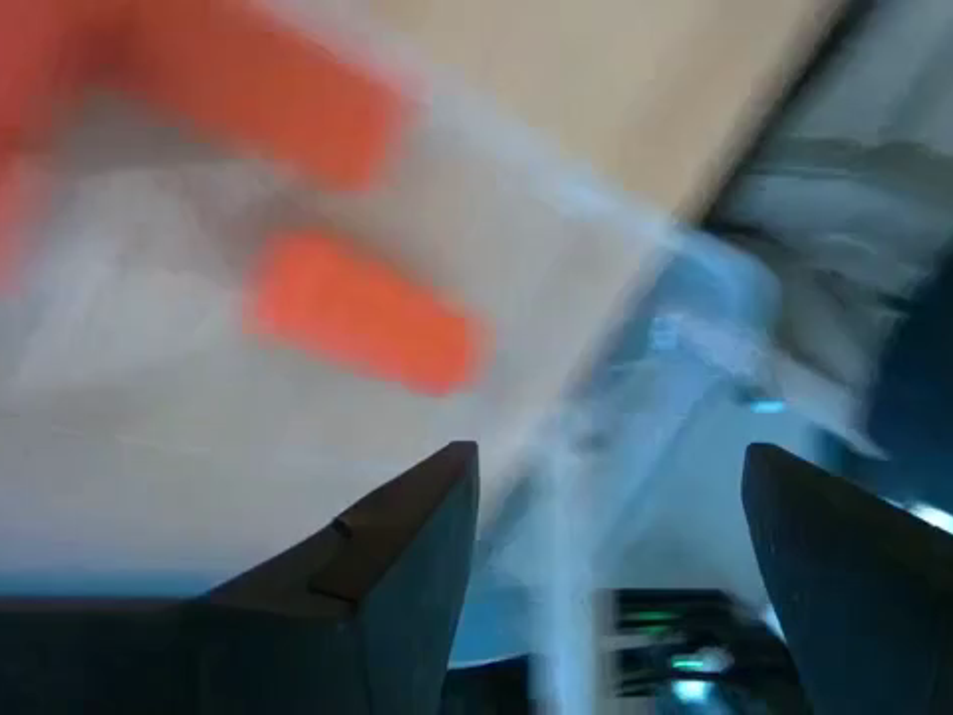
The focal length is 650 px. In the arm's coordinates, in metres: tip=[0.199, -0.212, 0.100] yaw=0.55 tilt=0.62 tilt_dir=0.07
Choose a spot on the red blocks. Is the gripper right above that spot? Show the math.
Red blocks: at (364, 314)
Spot straight below the gripper: (383, 232)
Error right in the picture ≈ -0.011 m
Error up in the picture ≈ -0.025 m
Picture right, in the arm's axes = (cos(yaw), sin(yaw)) = (cos(0.55), sin(0.55)) = (0.853, 0.523)
Picture up, in the arm's axes = (-sin(yaw), cos(yaw)) = (-0.523, 0.853)
Move = error right × picture right + error up × picture up = -0.011 × (0.853, 0.523) + (-0.025) × (-0.523, 0.853) = (0.004, -0.027) m
New position = tip + move = (0.199, -0.212) + (0.004, -0.027) = (0.203, -0.239) m
Distance to move = √(0.004² + (-0.027)²) = 0.027 m
Lined up (within 0.02 m)? 0.027 ≥ 0.02, so no
